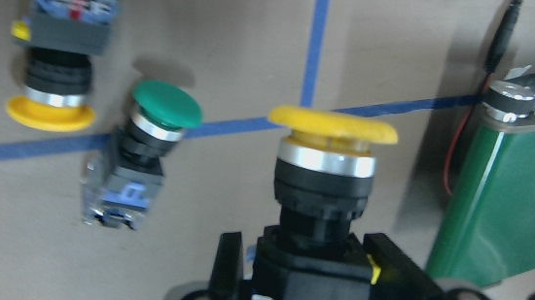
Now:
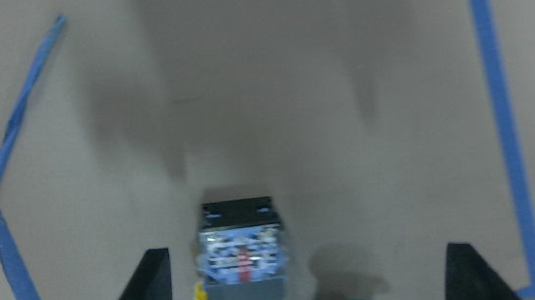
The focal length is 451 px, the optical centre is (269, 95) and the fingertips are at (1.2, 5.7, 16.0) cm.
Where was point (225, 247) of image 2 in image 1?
out of view
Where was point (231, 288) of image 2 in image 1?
[57, 22]
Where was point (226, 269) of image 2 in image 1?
[58, 2]
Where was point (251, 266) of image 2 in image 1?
[84, 8]
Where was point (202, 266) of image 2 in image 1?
out of view
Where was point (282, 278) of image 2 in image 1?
[109, 29]
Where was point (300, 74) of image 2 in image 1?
out of view
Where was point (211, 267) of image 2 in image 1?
out of view
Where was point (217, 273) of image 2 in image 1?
[47, 3]
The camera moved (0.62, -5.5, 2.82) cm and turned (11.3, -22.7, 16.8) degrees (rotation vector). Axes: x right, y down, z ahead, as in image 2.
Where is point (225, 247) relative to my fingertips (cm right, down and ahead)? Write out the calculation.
Match in image 1: out of view, so can't triangulate
Depth by eye ≈ 18.5 cm
Right of the camera = (x - centre x) * depth / focal length = (225 - 269) * 18.5 / 451 = -1.8 cm
Down from the camera = (y - centre y) * depth / focal length = (247 - 95) * 18.5 / 451 = 6.2 cm
Offset = (right, down, depth) - fingertips = (-1.8, 6.2, 18.5) - (1.2, 5.7, 16.0) = (-3.0, 0.5, 2.5) cm
If I closed now, would that point be between the fingertips? no
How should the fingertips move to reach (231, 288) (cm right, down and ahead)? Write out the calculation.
Match in image 1: (57, 22)
Lens distortion: small
With the camera's turn undone = (57, 22) rotated by (-11.3, 22.7, -16.8) degrees = (250, 147)
Parallax in y = 147 - 288 = -141 px
Pixels from centre = 147 - 95 = 52 px
Depth = (focal length * move down - pixels from centre * move ahead) / parallax = (451 * (-5.5) - 52 * 2.82) / (-141) = (-2480.5 - 146.64) / (-141) = -2627.14 / (-141) = 18.6 cm
Right of the camera = (x - centre x) * depth / focal length = (231 - 269) * 18.6 / 451 = -1.6 cm
Down from the camera = (y - centre y) * depth / focal length = (288 - 95) * 18.6 / 451 = 8.0 cm
Offset = (right, down, depth) - fingertips = (-1.6, 8.0, 18.6) - (1.2, 5.7, 16.0) = (-2.8, 2.3, 2.6) cm
If I closed now, would that point be between the fingertips? no
